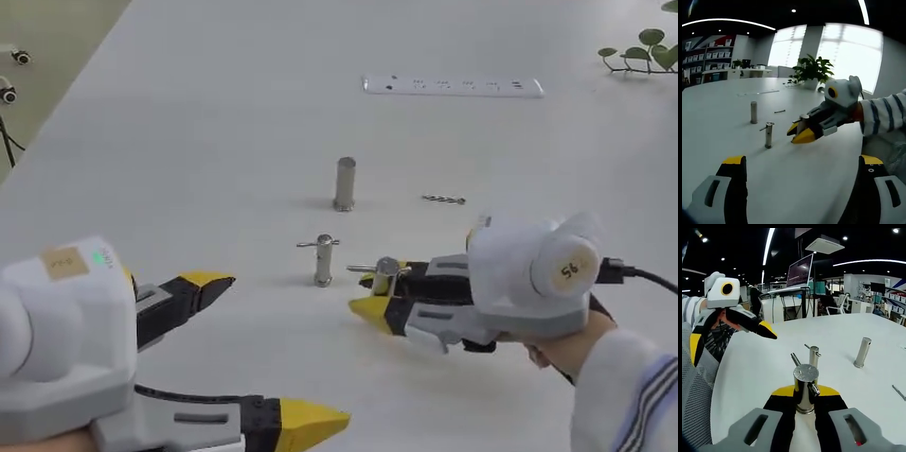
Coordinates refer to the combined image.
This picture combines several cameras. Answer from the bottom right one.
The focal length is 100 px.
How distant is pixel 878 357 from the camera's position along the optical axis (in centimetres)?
18.5

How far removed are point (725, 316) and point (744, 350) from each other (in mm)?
117

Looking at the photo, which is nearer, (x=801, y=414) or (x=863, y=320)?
(x=801, y=414)

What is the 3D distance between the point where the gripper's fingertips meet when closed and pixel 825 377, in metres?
0.060

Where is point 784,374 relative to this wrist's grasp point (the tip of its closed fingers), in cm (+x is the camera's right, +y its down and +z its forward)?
(-3.2, 0.1, 5.5)

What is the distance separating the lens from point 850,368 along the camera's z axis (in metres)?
0.173

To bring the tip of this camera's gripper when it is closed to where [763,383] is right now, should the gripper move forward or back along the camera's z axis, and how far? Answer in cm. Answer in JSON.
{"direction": "forward", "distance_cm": 3.7}

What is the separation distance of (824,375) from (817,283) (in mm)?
1787

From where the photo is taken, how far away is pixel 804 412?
0.092 meters

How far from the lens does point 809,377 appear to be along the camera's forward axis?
0.069 m

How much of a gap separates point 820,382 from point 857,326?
14.73 inches

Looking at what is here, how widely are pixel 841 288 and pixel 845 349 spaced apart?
619.6 centimetres

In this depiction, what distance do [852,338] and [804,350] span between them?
0.179m

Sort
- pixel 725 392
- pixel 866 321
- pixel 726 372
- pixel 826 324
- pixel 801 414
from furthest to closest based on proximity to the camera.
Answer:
pixel 866 321
pixel 826 324
pixel 726 372
pixel 725 392
pixel 801 414

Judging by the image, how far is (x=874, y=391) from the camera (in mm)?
111

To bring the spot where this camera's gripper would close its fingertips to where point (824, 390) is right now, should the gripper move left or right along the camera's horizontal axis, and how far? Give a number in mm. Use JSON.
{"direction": "right", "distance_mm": 17}

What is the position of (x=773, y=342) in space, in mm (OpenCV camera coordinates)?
(-63, 6, 301)

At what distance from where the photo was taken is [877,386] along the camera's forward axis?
116 mm

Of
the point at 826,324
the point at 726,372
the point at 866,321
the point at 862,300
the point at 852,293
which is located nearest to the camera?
the point at 726,372

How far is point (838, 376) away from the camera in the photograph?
162mm

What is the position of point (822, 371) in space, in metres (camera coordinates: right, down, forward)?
(0.054, 0.061, 0.179)

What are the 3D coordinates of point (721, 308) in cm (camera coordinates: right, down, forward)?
(-16.7, -7.1, 17.0)

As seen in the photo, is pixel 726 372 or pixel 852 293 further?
pixel 852 293

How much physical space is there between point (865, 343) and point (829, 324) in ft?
0.969

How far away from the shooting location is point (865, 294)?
317.6 centimetres

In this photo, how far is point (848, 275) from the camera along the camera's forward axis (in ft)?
13.971
